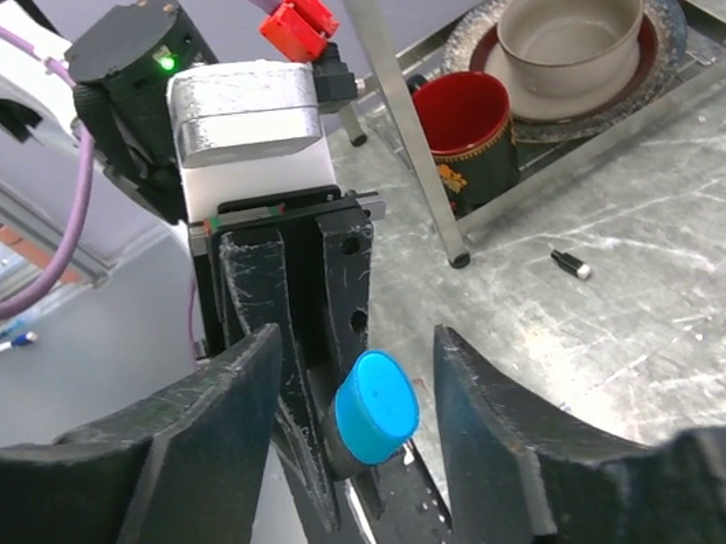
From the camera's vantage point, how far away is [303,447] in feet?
0.686

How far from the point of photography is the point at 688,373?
1.412ft

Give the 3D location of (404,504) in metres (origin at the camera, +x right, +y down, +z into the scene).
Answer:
(0.036, 0.199, 0.457)

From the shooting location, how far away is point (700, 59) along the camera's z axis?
557mm

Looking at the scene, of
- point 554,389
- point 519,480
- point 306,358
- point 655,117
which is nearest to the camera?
point 519,480

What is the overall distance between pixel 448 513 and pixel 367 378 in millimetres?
350

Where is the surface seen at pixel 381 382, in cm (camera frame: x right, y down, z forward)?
(0.5, 3.0, 14.4)

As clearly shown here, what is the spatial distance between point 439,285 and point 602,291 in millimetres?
160

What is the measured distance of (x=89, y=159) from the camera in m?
0.320

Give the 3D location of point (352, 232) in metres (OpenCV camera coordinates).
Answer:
(-0.004, -0.015, 0.204)

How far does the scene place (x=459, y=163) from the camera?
1.614ft

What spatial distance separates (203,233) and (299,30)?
0.080m

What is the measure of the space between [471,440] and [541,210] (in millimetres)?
523

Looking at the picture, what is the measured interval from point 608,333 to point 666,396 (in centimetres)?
7.0

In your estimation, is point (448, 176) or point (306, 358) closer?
point (306, 358)

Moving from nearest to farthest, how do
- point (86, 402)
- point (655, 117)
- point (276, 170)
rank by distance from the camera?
point (276, 170), point (655, 117), point (86, 402)

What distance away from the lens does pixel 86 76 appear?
0.217 metres

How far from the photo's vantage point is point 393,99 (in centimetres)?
41.1

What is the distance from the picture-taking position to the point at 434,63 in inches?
28.46

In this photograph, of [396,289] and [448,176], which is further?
[396,289]

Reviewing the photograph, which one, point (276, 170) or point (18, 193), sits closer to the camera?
point (276, 170)

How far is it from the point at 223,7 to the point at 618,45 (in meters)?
0.454

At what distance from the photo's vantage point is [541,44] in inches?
24.16
